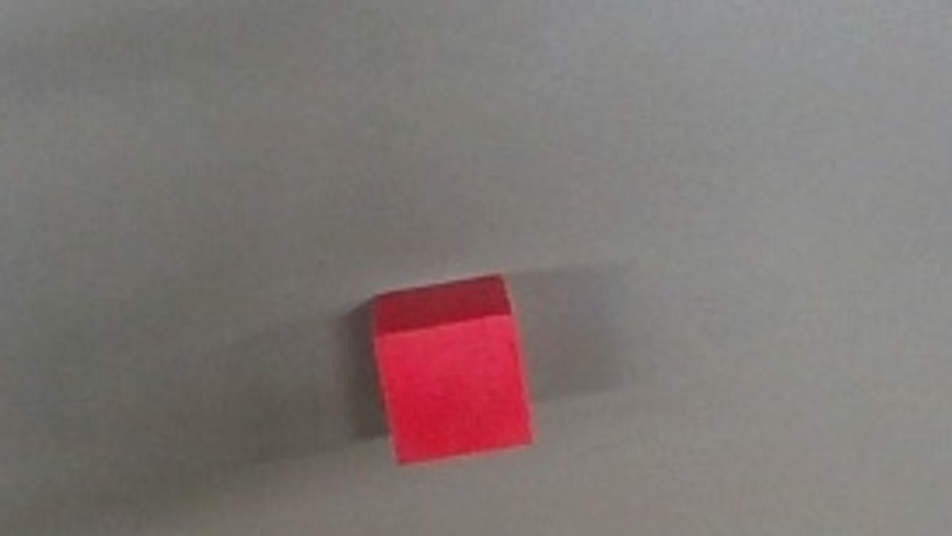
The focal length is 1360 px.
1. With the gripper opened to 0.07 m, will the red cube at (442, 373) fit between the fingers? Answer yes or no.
Yes
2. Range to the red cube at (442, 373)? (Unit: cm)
33.6
